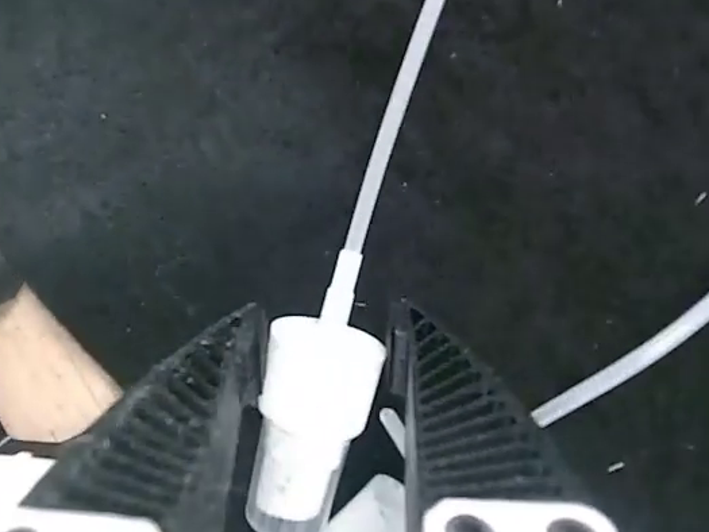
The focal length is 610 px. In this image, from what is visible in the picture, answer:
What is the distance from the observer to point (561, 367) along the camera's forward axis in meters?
0.13

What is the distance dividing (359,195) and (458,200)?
0.77 inches

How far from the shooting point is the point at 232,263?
0.12 m

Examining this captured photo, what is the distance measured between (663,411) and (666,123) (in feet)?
0.19

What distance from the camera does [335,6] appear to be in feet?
0.39

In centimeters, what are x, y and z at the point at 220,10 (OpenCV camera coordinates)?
(-2.6, -5.0, 11.8)

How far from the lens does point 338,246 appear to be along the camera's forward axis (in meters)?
0.12

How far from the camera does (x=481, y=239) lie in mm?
124

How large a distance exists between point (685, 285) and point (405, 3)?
7.7 cm

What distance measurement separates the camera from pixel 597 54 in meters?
0.12

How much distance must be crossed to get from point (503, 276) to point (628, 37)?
0.166 feet

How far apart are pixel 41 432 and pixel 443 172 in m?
0.10

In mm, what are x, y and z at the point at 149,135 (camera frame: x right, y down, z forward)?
(-42, -26, 121)

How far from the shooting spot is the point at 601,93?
0.12 m

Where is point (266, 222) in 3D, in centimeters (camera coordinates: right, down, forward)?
(-1.8, -0.9, 12.4)

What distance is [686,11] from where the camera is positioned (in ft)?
0.39

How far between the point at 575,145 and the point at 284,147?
0.06 meters

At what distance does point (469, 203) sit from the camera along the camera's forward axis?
12.3 centimetres
